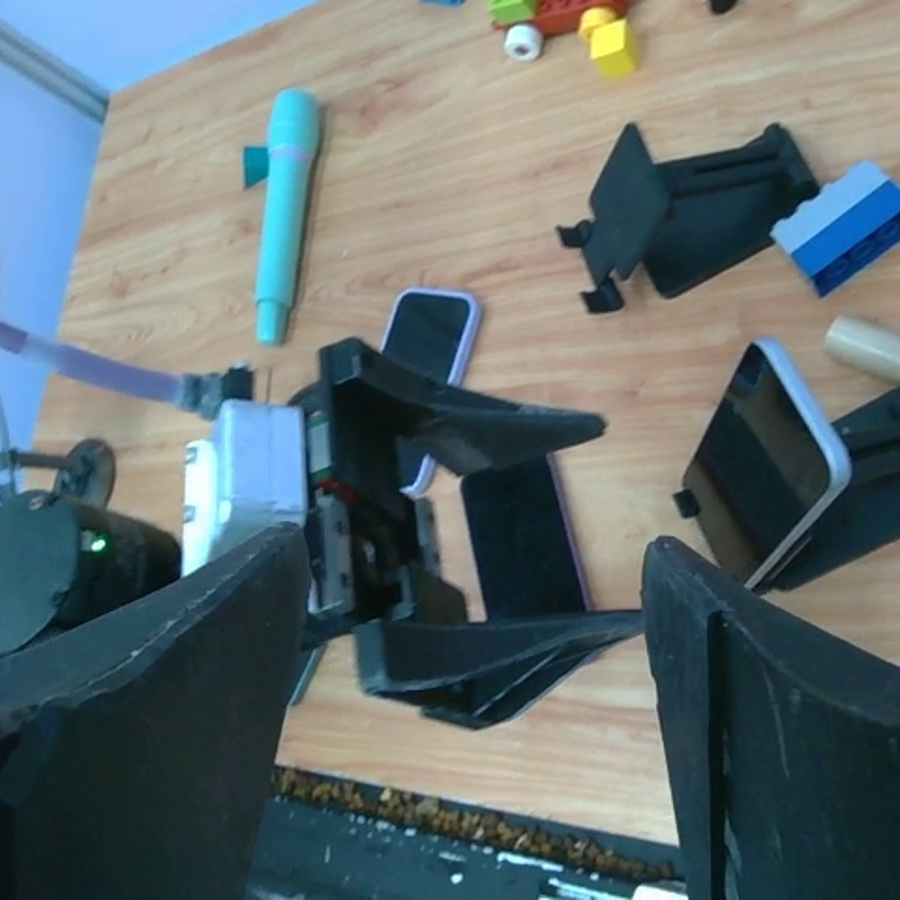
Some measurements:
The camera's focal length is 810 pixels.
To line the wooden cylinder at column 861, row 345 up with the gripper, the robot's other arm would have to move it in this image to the left.
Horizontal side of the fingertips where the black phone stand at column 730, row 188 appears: right
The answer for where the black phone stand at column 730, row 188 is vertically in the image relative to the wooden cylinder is up.
